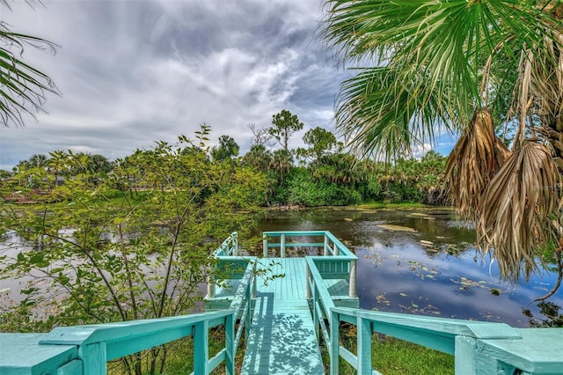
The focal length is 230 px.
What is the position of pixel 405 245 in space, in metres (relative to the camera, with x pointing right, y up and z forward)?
(5.51, -2.57, 10.27)

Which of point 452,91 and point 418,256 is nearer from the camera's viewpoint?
point 452,91

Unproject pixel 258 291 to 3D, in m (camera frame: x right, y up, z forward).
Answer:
(-0.44, -1.96, 4.33)

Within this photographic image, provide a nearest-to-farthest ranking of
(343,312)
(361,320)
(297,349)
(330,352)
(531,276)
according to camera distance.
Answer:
(361,320) < (343,312) < (330,352) < (297,349) < (531,276)

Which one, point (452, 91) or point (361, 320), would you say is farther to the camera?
point (452, 91)

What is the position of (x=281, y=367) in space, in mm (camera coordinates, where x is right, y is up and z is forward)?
(5, -1946, 2492)

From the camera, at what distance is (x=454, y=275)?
6.84 meters

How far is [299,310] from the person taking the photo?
3.67 meters

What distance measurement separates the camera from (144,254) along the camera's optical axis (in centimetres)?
201

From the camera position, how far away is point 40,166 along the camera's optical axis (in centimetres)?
143

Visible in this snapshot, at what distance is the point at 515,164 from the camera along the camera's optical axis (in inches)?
78.5

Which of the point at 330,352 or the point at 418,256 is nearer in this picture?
the point at 330,352

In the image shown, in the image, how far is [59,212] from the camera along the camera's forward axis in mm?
1517

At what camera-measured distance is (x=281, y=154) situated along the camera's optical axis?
27.8 metres

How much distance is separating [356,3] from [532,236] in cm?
236

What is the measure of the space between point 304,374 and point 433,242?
10803mm

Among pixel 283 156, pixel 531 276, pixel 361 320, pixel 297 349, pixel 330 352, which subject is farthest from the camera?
pixel 283 156

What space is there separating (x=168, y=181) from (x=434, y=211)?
978 inches

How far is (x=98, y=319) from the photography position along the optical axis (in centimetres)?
164

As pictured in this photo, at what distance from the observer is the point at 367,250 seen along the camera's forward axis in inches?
372

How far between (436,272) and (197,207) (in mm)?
7631

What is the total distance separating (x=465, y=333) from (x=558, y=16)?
2.90 metres

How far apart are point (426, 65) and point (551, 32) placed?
90cm
